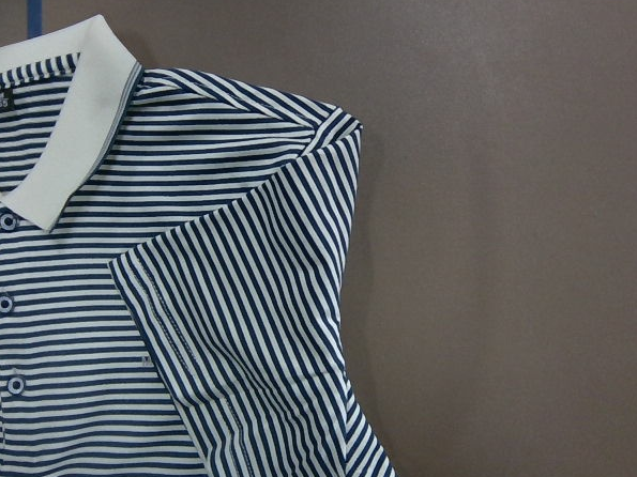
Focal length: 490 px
Measured from the camera, the point at 385,343 is 11.0 inches away.
The 3D distance between the point at 504,450 and the point at 385,343 comes to 3.4 inches.
Measured from the camera, the point at 504,450 is 10.6 inches away.
The distance from the camera to the point at 594,343 is 10.5 inches.
Along the camera's viewing axis, the point at 580,127 is 10.7 inches out.
